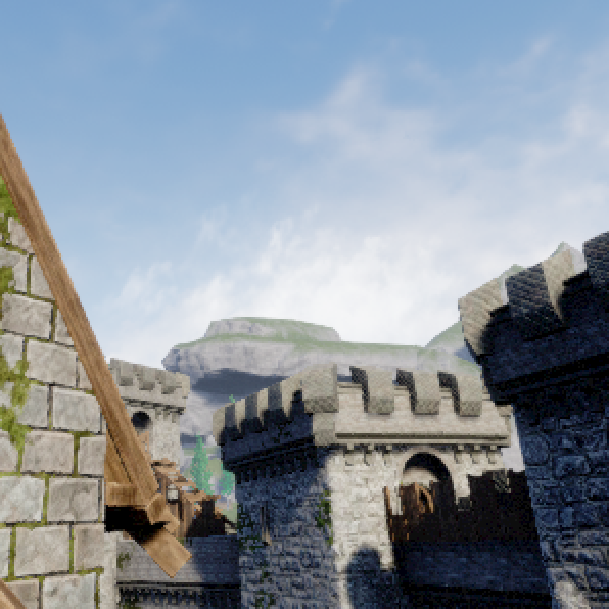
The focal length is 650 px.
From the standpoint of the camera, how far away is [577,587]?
17.9 m

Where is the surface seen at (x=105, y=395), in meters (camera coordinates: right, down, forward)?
(-0.93, 0.42, 2.95)

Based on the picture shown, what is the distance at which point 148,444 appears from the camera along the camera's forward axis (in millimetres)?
52492

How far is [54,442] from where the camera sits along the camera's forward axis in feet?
8.71

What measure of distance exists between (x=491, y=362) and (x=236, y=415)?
1711 cm

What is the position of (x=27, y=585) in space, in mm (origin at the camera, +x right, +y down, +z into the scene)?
(-1057, 1061, 2409)

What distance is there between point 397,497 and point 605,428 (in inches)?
522

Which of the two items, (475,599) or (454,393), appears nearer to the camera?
(475,599)

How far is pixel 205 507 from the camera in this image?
41.3 metres

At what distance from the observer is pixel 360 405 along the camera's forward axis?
2922 cm

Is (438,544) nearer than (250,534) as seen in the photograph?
Yes

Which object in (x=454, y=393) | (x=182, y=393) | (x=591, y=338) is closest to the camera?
(x=591, y=338)

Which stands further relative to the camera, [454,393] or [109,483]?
[454,393]

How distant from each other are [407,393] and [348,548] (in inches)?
290

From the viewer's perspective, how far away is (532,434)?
63.7 ft

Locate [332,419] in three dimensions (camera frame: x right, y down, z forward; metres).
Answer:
(0.97, 4.81, 28.05)

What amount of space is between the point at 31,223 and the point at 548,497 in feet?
61.0

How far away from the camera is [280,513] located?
31.2 meters

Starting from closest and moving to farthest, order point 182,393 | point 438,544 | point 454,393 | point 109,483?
point 109,483 < point 438,544 < point 454,393 < point 182,393

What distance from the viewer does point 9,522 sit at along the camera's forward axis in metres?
2.39

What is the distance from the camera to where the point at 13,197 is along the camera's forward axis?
2726 mm

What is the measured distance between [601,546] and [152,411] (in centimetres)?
4104

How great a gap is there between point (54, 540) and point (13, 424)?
50 cm
